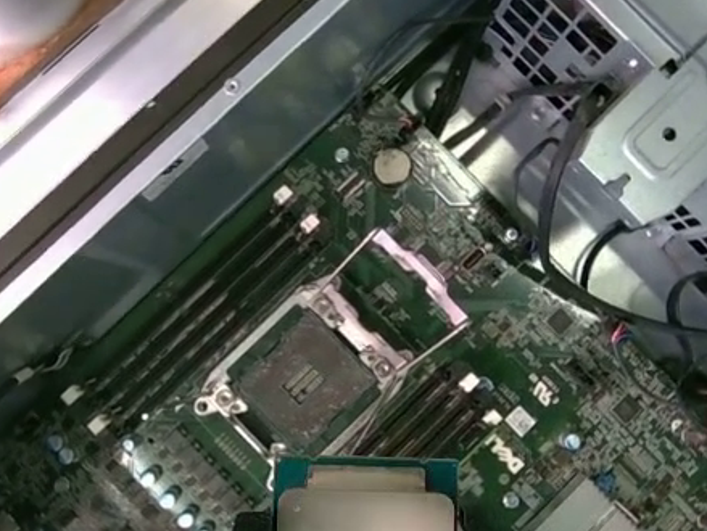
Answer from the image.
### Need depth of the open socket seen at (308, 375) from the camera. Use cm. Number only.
33.4

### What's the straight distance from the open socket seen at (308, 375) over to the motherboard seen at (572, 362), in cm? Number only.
14.0

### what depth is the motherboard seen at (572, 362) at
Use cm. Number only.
34.1

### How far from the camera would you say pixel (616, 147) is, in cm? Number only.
27.1

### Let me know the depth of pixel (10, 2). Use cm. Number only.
32.5

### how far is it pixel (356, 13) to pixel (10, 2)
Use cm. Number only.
21.1

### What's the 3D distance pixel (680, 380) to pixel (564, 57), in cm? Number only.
17.9

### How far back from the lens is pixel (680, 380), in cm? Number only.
34.1

